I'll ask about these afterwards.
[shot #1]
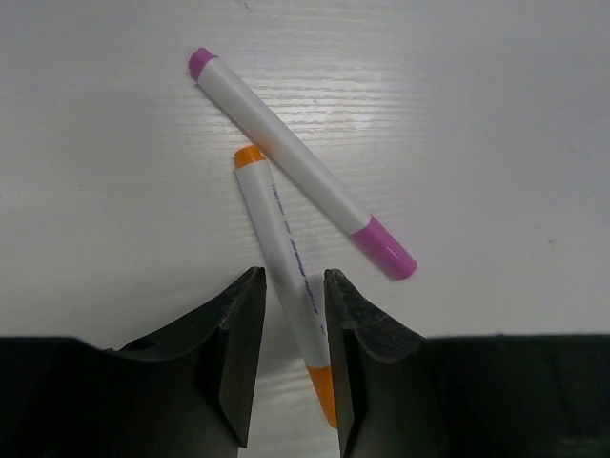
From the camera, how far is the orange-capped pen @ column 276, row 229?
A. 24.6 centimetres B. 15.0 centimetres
B.
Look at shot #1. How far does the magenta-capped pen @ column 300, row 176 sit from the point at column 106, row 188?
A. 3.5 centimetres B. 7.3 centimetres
B.
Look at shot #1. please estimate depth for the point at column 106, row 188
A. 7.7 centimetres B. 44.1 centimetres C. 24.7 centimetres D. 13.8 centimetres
D.
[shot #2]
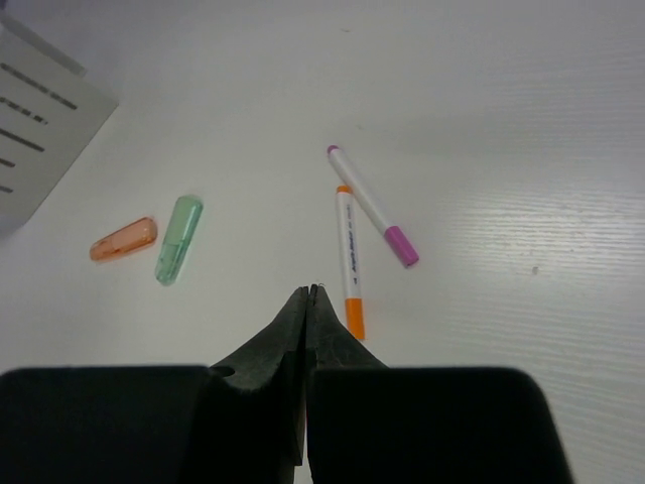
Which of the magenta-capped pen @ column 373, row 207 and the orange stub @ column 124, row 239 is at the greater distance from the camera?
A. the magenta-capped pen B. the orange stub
B.
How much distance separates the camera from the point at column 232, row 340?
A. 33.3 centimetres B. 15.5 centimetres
A.
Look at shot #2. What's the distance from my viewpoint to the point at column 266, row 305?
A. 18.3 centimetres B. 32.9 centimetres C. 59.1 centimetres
B.
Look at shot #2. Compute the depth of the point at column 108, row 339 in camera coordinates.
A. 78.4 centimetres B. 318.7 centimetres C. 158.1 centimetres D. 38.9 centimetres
D.
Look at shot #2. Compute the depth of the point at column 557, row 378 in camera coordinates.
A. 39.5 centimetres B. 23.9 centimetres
B.
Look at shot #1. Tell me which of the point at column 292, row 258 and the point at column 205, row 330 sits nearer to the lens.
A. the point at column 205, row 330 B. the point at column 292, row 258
A.
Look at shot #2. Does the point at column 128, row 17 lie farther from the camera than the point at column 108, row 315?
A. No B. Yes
B.
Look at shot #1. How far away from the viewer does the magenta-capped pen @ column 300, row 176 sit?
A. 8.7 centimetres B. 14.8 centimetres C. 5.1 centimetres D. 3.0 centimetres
B.
